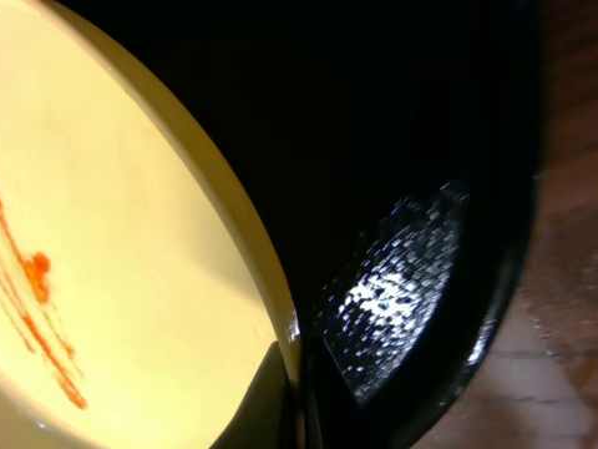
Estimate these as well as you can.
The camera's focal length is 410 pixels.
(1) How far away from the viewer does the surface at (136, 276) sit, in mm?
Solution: About 122 millimetres from the camera.
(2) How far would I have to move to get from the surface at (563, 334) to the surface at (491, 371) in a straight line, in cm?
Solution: It comes to 3 centimetres.
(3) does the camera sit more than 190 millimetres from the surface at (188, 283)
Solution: No.
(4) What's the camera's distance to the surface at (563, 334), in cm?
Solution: Roughly 14 centimetres.
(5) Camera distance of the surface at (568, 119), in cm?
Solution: 12 centimetres.
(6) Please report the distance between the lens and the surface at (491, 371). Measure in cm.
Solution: Maybe 16 centimetres.
